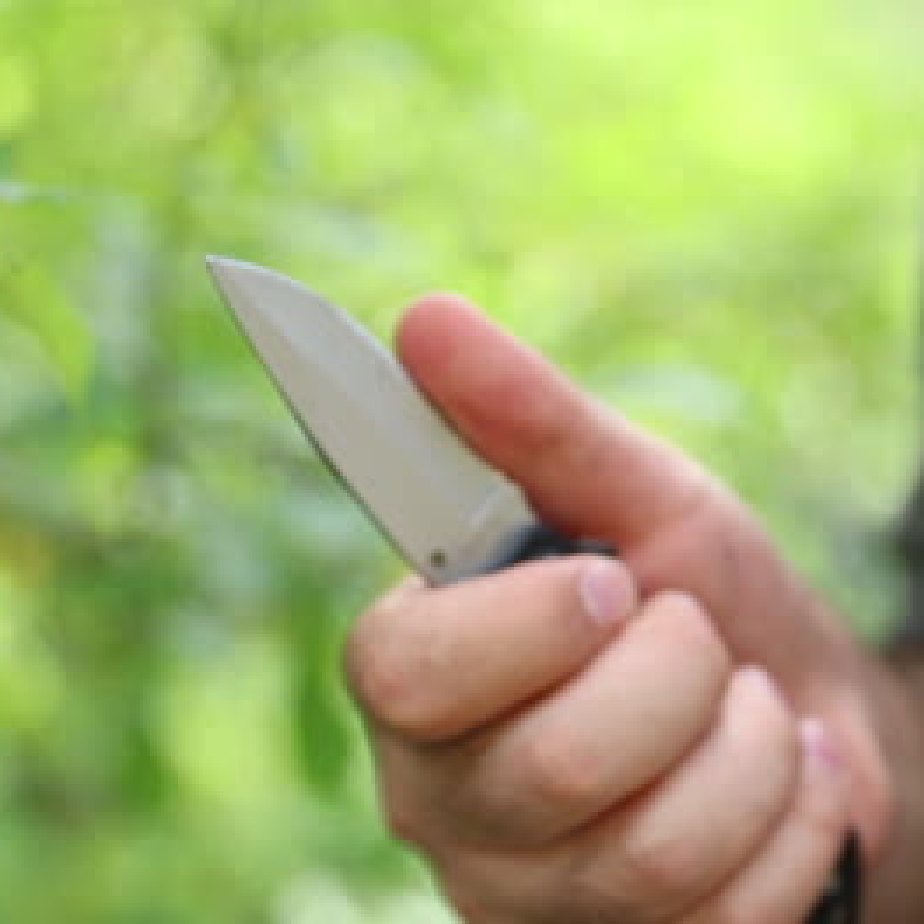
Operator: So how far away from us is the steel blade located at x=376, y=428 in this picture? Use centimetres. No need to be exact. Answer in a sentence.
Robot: Measured from the camera, the steel blade located at x=376, y=428 is 47 centimetres away.
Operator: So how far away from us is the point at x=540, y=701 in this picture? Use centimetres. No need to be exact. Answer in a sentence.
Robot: Measured from the camera, the point at x=540, y=701 is 49 centimetres away.
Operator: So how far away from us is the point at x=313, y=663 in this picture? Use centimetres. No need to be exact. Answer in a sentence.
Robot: Measured from the camera, the point at x=313, y=663 is 58 centimetres away.
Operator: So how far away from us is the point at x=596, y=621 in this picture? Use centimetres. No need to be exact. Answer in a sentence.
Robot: Measured from the camera, the point at x=596, y=621 is 48 centimetres away.
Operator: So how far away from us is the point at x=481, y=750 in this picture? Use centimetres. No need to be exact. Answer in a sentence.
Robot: Measured from the camera, the point at x=481, y=750 is 49 centimetres away.
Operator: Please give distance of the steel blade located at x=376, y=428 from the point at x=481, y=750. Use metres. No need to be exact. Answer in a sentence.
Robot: The real-world distance between the steel blade located at x=376, y=428 and the point at x=481, y=750 is approximately 0.06 metres.
